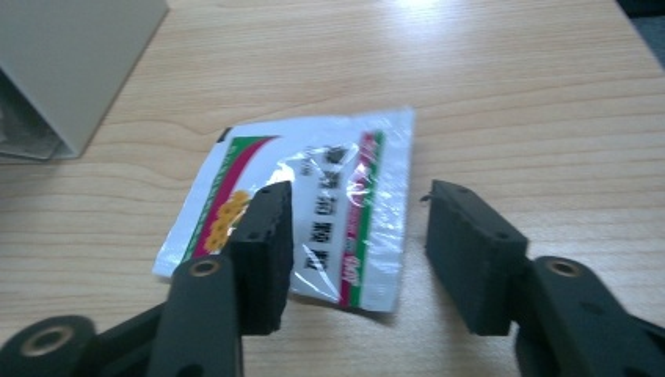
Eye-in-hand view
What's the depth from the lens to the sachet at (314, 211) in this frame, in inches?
It's 4.5 in away.
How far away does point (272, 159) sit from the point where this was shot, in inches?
Point (272, 159) sits about 5.0 in away.
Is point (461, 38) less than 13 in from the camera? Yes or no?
Yes.
